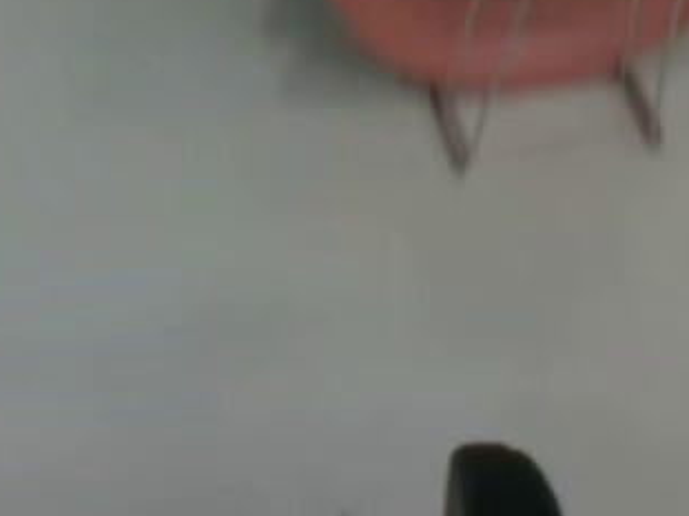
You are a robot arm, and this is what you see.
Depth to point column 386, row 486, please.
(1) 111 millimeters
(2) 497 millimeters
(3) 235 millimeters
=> (2)
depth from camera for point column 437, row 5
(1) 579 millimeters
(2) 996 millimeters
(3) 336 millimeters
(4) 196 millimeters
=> (1)
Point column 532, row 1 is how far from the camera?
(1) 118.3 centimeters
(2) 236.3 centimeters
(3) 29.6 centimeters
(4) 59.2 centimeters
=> (4)
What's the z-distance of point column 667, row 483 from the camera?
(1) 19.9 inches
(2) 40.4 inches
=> (1)
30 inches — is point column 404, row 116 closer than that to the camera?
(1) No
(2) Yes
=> (2)
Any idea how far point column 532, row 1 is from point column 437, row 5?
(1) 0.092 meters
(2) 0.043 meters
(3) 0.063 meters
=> (2)
